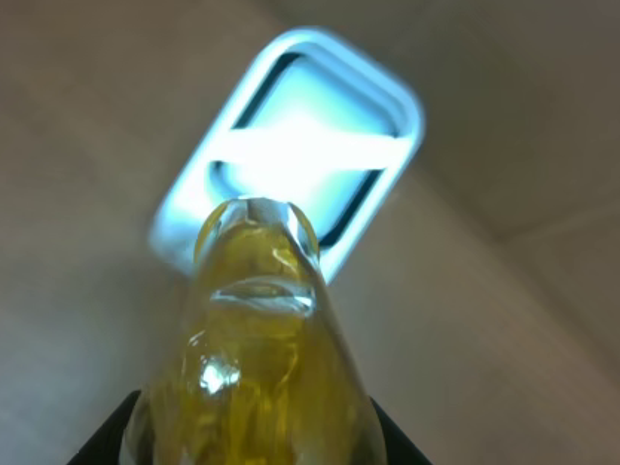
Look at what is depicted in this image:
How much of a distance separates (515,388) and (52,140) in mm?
323

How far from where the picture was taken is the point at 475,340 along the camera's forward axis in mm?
320

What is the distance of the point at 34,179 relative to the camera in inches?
10.05

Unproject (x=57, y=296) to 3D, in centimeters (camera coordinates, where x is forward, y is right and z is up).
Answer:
(24.5, -13.5, -3.4)

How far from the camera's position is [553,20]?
0.223 meters

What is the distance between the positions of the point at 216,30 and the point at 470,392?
284mm

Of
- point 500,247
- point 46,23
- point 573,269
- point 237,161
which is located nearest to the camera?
point 237,161

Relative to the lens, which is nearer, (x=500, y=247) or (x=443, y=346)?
(x=443, y=346)

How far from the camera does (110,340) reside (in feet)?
0.816

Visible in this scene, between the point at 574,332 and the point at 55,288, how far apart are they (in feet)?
1.093

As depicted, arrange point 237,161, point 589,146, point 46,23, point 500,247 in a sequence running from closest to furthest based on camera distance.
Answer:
1. point 237,161
2. point 589,146
3. point 46,23
4. point 500,247

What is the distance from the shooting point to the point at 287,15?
32.2cm

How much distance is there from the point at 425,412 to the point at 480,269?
0.334 feet

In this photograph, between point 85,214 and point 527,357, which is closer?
point 85,214

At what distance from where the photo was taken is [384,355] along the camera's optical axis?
297mm

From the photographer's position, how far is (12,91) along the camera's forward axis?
0.262 m

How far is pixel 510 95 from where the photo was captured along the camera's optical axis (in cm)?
26.2

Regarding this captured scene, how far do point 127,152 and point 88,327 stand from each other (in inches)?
4.06

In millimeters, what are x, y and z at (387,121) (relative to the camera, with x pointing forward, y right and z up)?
(233, 36, 53)

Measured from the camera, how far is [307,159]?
0.227m

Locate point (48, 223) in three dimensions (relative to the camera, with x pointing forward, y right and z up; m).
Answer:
(0.252, -0.144, 0.005)

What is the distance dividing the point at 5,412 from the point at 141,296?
88 mm

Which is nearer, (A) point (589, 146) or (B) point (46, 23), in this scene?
(A) point (589, 146)
